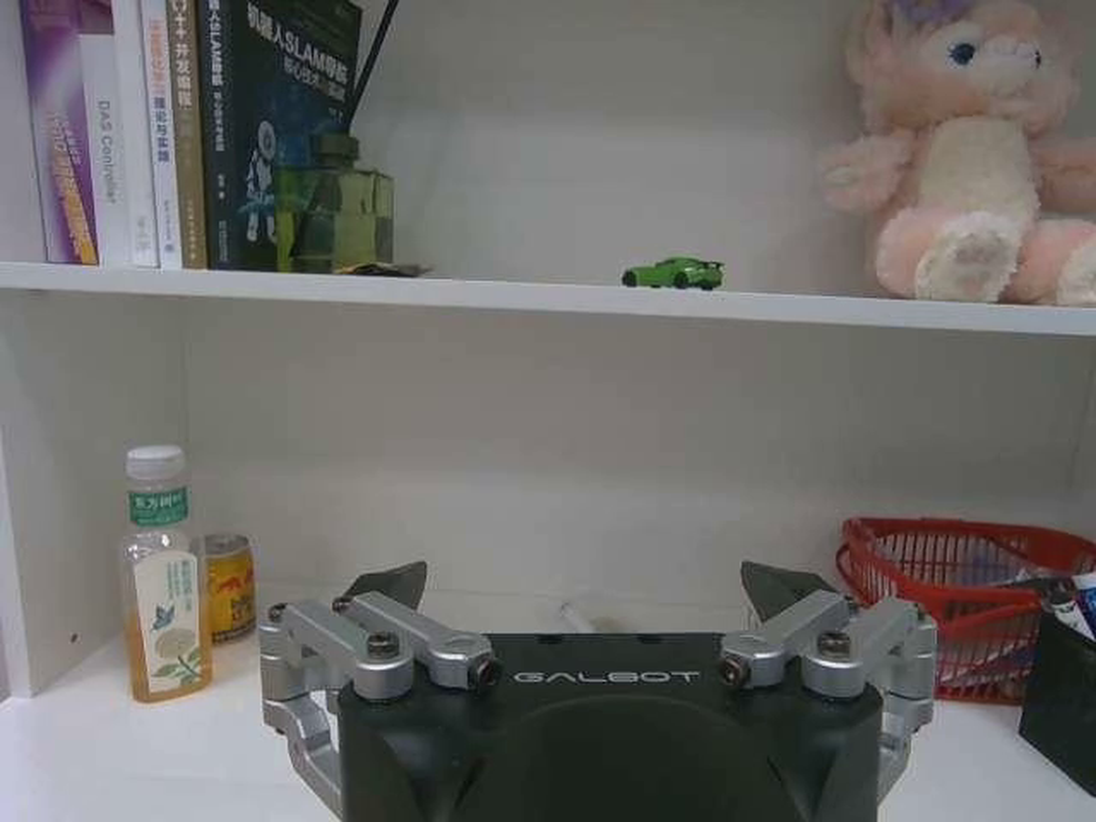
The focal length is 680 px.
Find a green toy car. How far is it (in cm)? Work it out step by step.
Position in the image: (673, 271)
Edge pixels: (626, 271), (723, 274)
Span in the image = √((723 − 626)² + (274 − 271)²) = 97 px
True span ≈ 7.7 cm
Distance from the camera = focal length × true span / span in the image = 680 × 7.7 / 97 = 54.0 cm
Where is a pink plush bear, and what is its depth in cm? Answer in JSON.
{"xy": [966, 154], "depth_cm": 53.8}
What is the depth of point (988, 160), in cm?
53.3
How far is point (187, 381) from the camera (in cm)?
73.3
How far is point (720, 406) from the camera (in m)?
0.716
